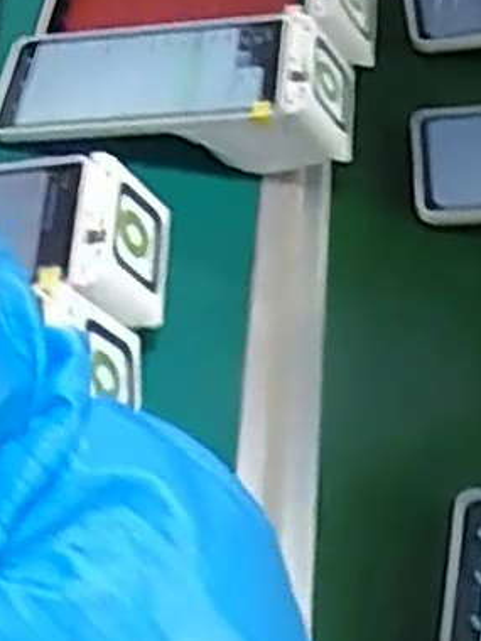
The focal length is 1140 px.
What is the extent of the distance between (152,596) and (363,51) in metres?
0.443

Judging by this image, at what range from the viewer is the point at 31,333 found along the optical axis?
0.301 meters

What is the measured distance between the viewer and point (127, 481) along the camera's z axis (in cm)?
29.2

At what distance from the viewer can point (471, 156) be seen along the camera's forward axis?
652 millimetres

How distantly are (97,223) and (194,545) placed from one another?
27.4cm

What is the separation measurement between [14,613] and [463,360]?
492 millimetres

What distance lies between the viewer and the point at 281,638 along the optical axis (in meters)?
0.312

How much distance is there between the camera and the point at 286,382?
0.596 meters

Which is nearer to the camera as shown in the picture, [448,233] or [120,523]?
[120,523]

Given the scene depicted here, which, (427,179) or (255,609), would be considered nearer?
(255,609)

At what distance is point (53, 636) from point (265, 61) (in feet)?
1.352

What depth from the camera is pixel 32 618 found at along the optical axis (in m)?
0.281

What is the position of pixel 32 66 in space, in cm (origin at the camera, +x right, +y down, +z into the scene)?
(-12.4, -15.1, 66.5)

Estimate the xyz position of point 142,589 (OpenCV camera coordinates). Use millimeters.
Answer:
(-24, 64, 288)

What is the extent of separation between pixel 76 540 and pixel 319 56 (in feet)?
1.307

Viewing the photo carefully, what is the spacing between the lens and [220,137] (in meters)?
0.612

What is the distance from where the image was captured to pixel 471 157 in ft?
2.135

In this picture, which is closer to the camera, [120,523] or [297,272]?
[120,523]

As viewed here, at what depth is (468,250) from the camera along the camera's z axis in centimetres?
64.9

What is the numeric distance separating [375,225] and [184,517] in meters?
0.381

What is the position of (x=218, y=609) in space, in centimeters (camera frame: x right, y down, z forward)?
(-0.6, 7.0, 29.7)
